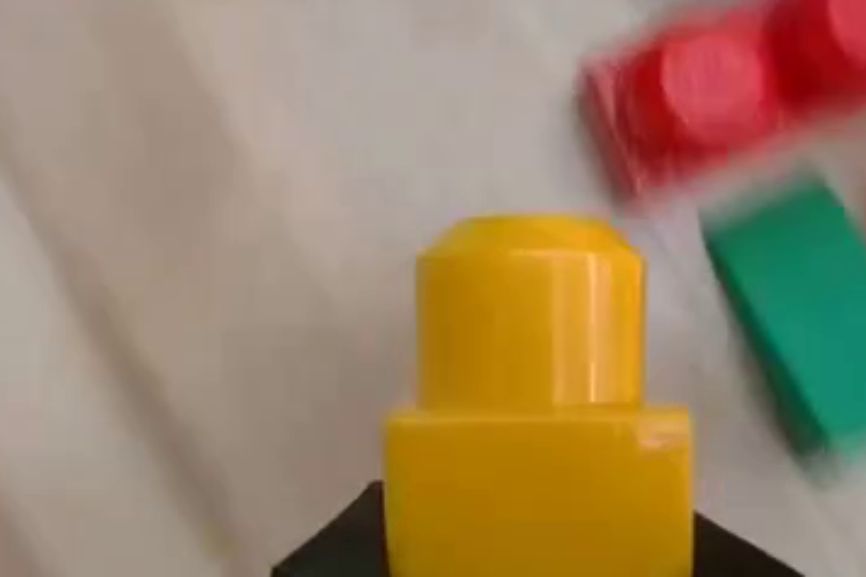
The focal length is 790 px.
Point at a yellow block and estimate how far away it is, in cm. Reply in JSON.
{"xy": [538, 471], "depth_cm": 7.7}
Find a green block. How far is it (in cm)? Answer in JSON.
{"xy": [857, 373], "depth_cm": 15.7}
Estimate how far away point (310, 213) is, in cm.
18.1
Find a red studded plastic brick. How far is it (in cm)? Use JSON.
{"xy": [694, 93], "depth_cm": 14.1}
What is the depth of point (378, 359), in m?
0.184
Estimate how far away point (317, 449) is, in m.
0.187
